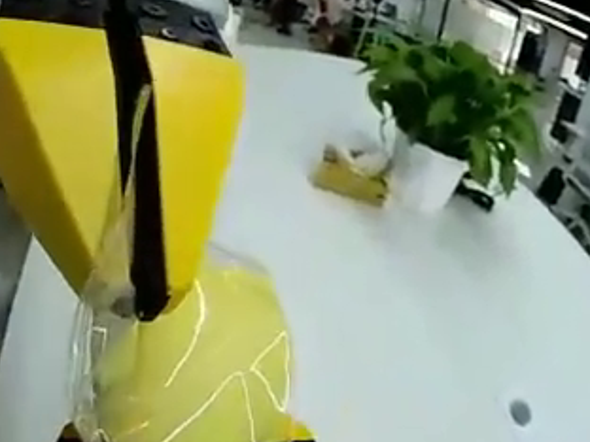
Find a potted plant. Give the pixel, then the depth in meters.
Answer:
[447, 119], 0.569 meters

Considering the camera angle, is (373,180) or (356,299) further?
(373,180)

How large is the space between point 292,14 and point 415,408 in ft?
19.394

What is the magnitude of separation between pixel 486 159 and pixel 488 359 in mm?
319

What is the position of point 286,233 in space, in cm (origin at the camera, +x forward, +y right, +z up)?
(59.2, -1.2, -1.8)

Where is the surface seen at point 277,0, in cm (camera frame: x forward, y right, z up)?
(530.1, -9.2, 324.3)

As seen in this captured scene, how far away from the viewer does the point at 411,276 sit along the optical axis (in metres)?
0.582

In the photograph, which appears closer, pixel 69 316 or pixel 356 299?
pixel 69 316

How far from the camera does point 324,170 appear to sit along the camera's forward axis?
0.708 meters

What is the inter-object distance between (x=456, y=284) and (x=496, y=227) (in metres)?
0.274

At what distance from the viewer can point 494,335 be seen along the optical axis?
1.710ft

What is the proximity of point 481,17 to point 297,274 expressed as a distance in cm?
630.0

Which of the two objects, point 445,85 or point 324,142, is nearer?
point 445,85

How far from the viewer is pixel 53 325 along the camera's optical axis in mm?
358

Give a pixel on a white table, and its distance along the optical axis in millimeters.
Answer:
[469,327], 522 millimeters

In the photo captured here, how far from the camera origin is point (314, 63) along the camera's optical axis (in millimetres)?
1585

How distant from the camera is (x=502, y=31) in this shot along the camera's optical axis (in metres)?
5.041

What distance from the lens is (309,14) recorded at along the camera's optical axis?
5294 mm

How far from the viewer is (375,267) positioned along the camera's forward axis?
57.8 cm
